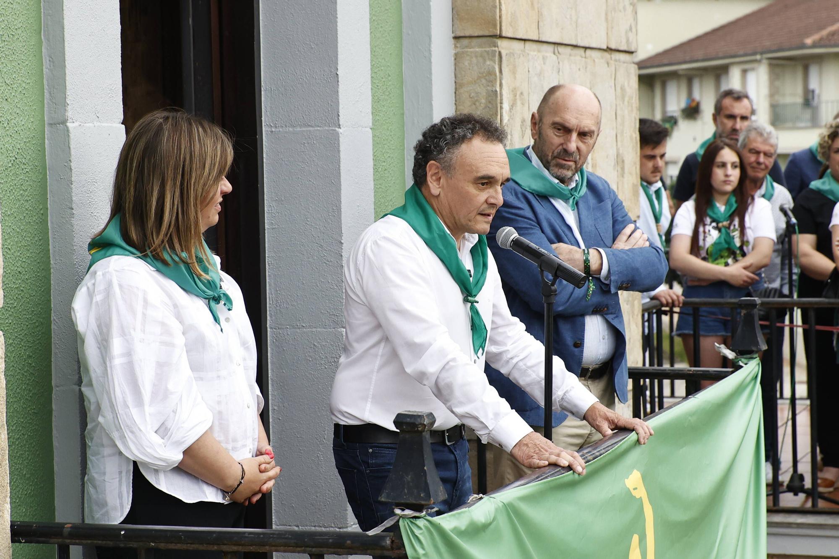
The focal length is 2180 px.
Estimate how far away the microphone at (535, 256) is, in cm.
590.6
